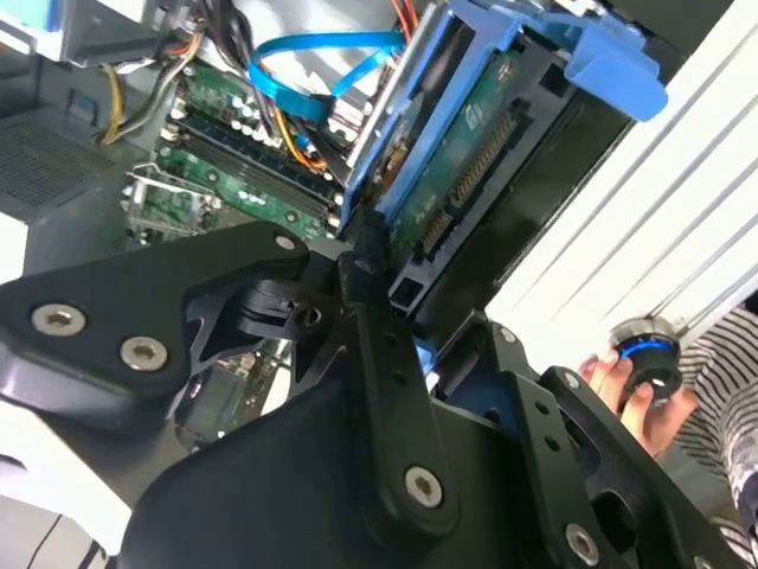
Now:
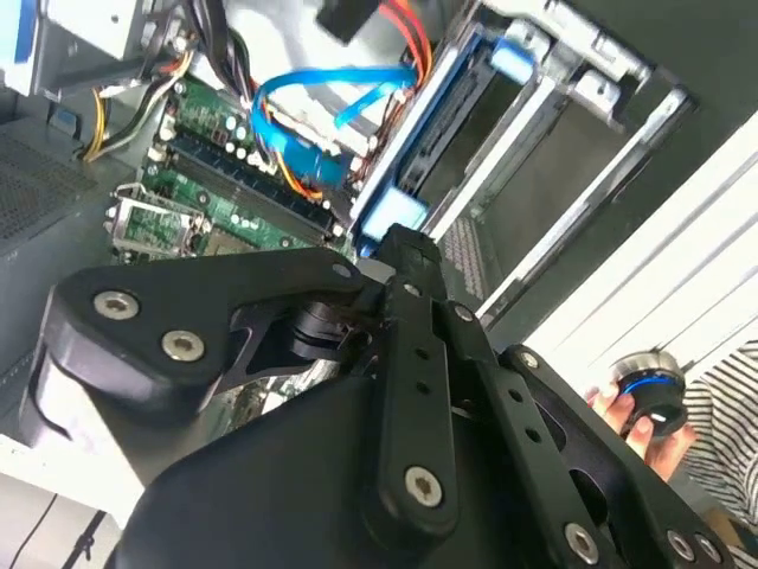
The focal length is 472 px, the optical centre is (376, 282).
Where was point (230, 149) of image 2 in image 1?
[236, 127]
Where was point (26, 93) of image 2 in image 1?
[57, 60]
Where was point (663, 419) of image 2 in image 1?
[662, 383]
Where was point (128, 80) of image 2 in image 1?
[143, 58]
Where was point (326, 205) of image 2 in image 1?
[327, 176]
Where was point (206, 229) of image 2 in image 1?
[216, 206]
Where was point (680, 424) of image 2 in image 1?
[676, 386]
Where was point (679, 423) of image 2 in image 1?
[674, 385]
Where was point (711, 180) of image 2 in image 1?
[693, 143]
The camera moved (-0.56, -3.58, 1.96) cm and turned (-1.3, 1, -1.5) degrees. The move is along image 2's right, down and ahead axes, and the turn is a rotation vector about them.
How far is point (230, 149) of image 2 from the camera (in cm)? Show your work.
Match in image 1: (236, 127)
Lens distortion: small
With the camera's turn undone = (236, 127) rotated by (1.3, -1, 1.5) degrees = (230, 110)
Shift in y = 110 - 149 = -39 px
Pixels from centre = 110 - 282 = -172 px
Depth = (focal length · move down - pixels from centre · move ahead) / shift = (472 · (-3.58) - (-172) · 1.96) / (-39) = (-1689.76 - (-337.12)) / (-39) = -1352.64 / (-39) = 34.7 cm
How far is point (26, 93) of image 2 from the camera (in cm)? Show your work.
Match in image 1: (57, 60)
Lens distortion: small
With the camera's turn undone = (57, 60) rotated by (1.3, -1, 1.5) degrees = (47, 35)
Shift in y = 35 - 93 = -58 px
Pixels from centre = 35 - 282 = -247 px
Depth = (focal length · move down - pixels from centre · move ahead) / shift = (472 · (-3.58) - (-247) · 1.96) / (-58) = (-1689.76 - (-484.12)) / (-58) = -1205.64 / (-58) = 20.8 cm
